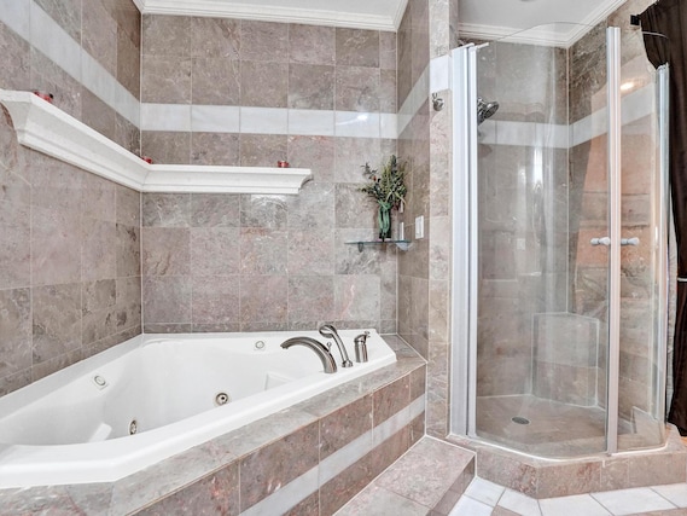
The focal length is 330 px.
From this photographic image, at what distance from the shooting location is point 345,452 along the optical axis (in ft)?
3.60

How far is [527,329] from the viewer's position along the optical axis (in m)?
1.79

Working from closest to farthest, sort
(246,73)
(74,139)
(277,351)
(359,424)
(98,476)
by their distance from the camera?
1. (98,476)
2. (359,424)
3. (74,139)
4. (277,351)
5. (246,73)

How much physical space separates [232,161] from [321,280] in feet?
3.13

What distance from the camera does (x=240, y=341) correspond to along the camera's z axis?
187cm

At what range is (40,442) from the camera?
1.06 meters

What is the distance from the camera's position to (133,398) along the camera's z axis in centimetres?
149

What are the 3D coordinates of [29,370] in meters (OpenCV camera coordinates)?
(-1.14, 0.41, 1.25)

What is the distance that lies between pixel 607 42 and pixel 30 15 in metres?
2.38

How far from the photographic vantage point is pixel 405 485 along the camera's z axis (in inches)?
47.6

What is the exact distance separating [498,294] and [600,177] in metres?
0.74

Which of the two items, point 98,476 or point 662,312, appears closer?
point 98,476

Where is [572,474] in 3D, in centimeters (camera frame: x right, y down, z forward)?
(95, 89, 132)

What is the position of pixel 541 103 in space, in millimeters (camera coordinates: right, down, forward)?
(1128, -878, 1816)

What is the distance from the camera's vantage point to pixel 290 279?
7.02 ft

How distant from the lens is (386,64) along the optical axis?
220 centimetres

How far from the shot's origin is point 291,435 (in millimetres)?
927

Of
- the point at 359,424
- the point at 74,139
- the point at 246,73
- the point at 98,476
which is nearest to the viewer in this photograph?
the point at 98,476

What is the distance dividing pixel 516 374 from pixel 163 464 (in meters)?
1.73

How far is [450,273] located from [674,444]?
1.24 m

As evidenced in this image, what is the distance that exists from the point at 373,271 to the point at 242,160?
1.11 meters

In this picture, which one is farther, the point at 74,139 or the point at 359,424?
the point at 74,139

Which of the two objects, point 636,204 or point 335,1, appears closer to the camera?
point 636,204
